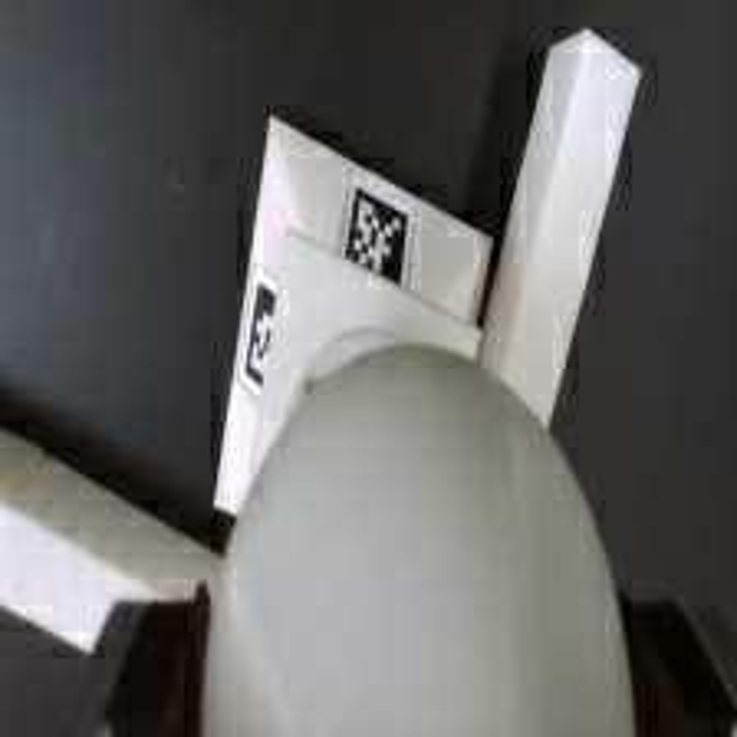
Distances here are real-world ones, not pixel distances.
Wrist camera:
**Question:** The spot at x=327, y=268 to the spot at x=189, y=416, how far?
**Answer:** 8.3 cm

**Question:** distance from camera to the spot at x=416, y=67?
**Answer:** 19.4 cm

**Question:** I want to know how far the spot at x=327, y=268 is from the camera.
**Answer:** 15.0 cm

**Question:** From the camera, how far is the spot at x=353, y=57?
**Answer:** 19.2 cm

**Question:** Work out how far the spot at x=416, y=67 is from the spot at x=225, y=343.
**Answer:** 9.4 cm

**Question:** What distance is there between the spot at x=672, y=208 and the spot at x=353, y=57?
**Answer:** 13.1 cm

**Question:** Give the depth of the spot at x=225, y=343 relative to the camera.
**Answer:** 20.1 cm

